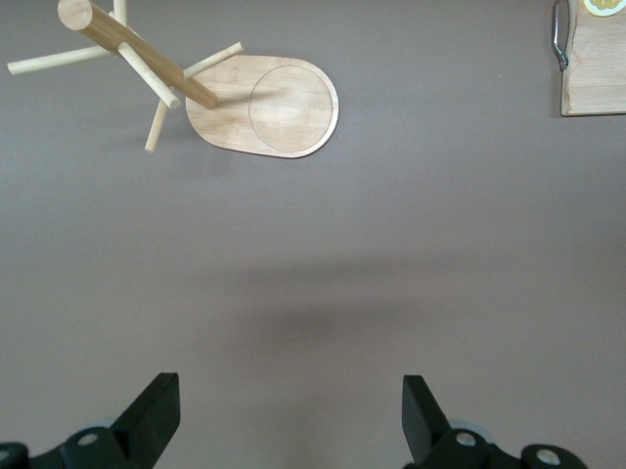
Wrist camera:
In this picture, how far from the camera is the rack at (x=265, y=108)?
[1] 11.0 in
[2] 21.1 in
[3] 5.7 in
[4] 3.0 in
[2] 21.1 in
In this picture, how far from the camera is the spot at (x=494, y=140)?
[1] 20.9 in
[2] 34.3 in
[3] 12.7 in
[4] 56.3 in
[1] 20.9 in
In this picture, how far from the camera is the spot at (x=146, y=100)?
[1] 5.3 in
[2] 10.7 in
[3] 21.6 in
[3] 21.6 in
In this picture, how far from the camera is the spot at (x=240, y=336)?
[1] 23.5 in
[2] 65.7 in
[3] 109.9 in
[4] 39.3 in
[1] 23.5 in
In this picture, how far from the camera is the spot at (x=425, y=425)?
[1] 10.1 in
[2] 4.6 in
[2] 4.6 in
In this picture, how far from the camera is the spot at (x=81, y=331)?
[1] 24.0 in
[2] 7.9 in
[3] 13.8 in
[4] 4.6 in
[1] 24.0 in
